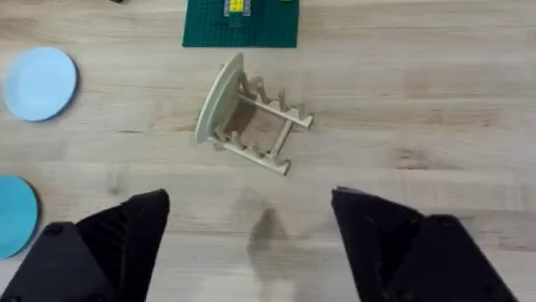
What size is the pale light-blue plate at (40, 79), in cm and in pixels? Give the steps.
Real size ≈ 11.3 cm
Edges: (16, 114), (65, 53)
Apparent size = √((65 - 16)² + (114 - 53)²) = 78 px
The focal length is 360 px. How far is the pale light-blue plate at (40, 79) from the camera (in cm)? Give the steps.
Depth = focal length · real size / apparent size = 360 · 11.3 / 78 = 52.2 cm
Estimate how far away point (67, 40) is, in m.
0.54
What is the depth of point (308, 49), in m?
0.48
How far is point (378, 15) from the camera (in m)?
0.48
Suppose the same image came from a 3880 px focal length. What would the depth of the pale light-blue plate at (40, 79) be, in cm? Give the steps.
Depth = focal length · real size / apparent size = 3880 · 11.3 / 78 = 562.1 cm
